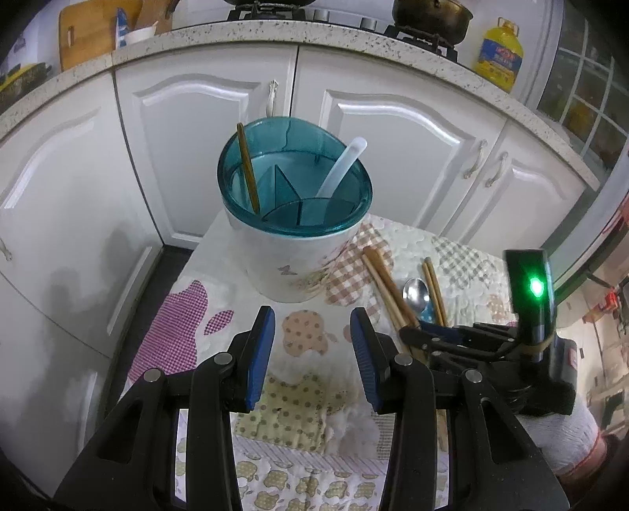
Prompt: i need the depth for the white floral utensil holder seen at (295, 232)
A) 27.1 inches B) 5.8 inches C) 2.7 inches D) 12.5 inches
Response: B) 5.8 inches

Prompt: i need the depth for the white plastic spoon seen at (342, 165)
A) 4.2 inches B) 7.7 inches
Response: B) 7.7 inches

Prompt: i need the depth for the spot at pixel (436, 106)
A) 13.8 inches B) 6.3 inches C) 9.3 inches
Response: A) 13.8 inches

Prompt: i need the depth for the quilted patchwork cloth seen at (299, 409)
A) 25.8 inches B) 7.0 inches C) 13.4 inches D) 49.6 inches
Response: B) 7.0 inches

